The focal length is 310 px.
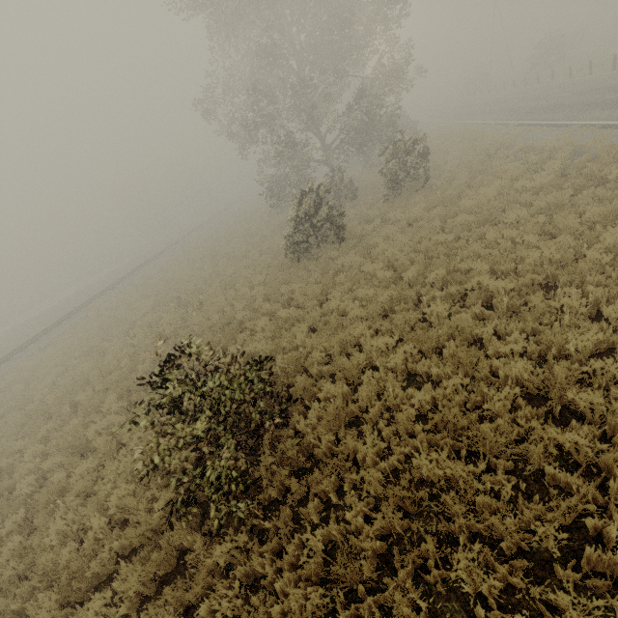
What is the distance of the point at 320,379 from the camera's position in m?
7.68

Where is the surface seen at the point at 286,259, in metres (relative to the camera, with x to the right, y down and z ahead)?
(-1.13, -2.47, 15.38)

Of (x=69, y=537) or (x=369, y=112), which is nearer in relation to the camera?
(x=69, y=537)

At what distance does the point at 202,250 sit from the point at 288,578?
2780 cm

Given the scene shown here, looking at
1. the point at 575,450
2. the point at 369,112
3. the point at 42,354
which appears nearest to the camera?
the point at 575,450

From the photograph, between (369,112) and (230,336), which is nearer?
(230,336)

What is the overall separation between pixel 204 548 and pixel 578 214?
11.6 meters

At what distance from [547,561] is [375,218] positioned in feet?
43.9

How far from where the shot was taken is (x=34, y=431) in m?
11.4

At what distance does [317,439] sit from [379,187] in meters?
20.2

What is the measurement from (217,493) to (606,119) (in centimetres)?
2055

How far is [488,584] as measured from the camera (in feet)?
11.2

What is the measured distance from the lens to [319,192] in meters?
14.4

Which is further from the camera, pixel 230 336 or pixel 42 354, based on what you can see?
pixel 42 354

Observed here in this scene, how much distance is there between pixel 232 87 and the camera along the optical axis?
25.0 metres

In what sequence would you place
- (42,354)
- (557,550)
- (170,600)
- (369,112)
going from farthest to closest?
(42,354) > (369,112) > (170,600) > (557,550)

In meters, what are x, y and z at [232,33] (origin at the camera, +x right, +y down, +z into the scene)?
(-4.77, -17.15, 19.22)

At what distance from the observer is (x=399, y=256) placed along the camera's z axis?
36.0 ft

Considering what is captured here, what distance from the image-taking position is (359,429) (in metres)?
6.02

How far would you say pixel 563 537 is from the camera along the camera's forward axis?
344cm

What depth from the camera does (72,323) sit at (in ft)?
84.1

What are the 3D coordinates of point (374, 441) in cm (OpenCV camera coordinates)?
(110, 225, 524)
